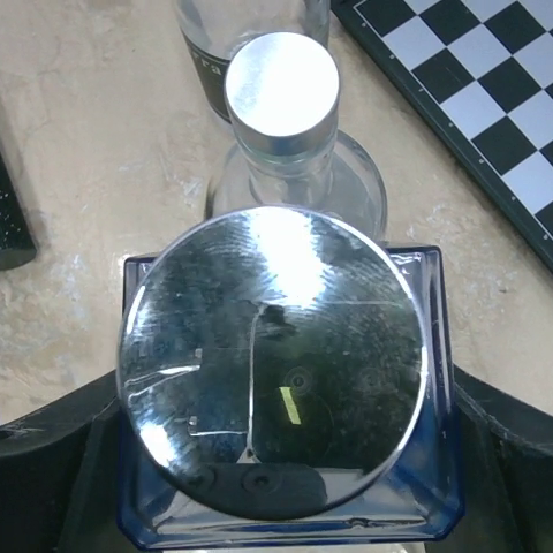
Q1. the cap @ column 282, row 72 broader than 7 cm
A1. Nope

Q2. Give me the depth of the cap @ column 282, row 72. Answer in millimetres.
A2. 141 mm

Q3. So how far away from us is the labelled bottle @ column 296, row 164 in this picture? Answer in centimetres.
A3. 15.4 cm

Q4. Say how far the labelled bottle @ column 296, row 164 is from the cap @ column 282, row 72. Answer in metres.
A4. 0.027 m

